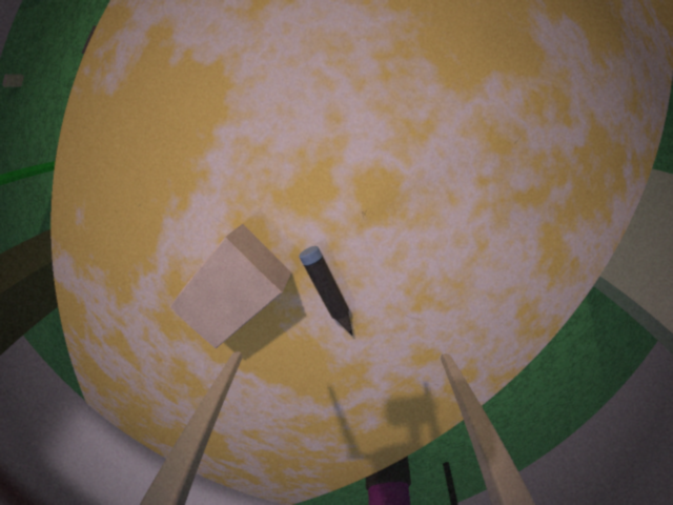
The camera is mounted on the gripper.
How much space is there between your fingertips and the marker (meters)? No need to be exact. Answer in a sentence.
It's 0.09 metres.
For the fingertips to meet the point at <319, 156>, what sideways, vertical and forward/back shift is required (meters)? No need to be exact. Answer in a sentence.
0.02 metres to the left, 0.08 metres up and 0.11 metres forward to get there.
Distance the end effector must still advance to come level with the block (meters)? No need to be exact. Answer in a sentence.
It's 0.07 metres.
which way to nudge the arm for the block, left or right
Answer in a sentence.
The answer is left.
